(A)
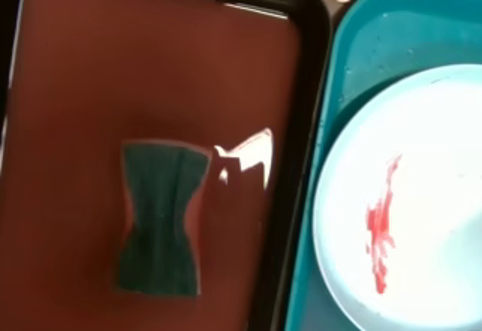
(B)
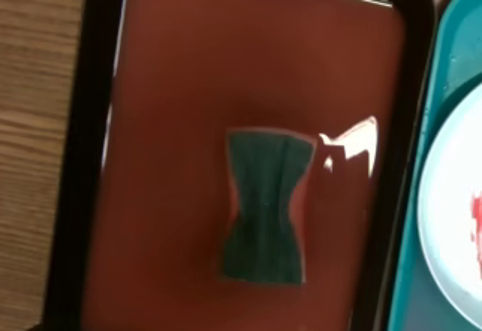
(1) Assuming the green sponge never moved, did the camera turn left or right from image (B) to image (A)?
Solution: Right.
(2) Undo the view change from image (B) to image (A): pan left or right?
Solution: Left.
